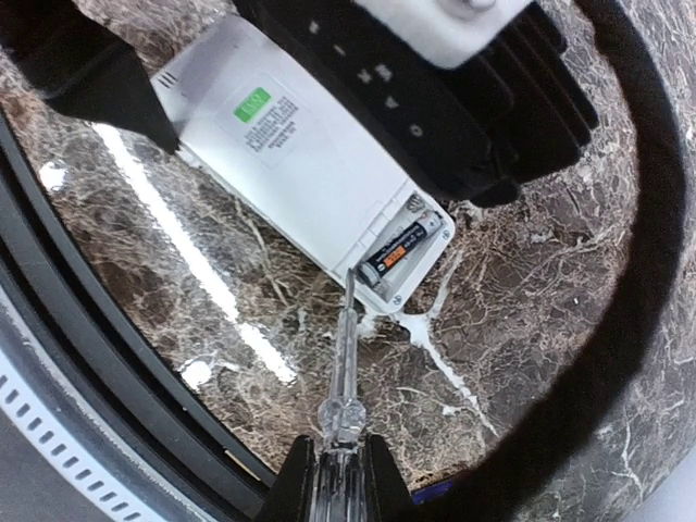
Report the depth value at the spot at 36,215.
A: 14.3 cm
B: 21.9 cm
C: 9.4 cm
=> A: 14.3 cm
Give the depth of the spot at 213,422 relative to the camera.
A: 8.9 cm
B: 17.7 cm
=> B: 17.7 cm
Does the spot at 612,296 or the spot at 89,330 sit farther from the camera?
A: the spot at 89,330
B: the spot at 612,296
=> B: the spot at 612,296
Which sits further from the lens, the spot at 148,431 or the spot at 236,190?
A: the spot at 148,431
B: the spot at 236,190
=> A: the spot at 148,431
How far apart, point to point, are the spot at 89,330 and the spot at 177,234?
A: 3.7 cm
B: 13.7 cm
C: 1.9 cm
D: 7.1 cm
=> D: 7.1 cm
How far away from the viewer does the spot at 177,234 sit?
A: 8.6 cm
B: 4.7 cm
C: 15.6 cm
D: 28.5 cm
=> C: 15.6 cm
